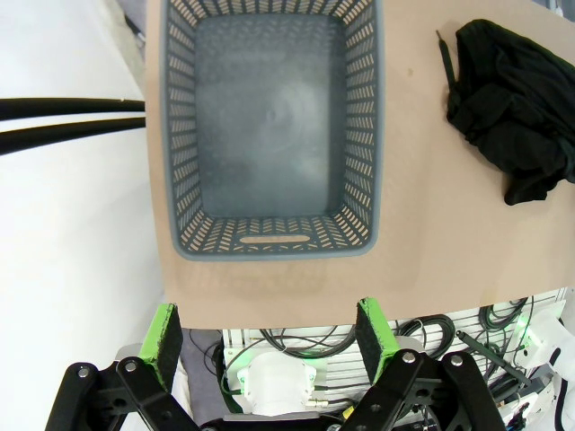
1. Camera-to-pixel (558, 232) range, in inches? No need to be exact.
Approx. 20 inches.
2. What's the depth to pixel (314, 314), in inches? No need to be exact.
Approx. 21 inches.
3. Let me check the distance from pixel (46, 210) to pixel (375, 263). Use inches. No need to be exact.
Approx. 25 inches.
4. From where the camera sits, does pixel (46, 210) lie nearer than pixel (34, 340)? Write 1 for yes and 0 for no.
0
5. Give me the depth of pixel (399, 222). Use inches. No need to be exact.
Approx. 19 inches.
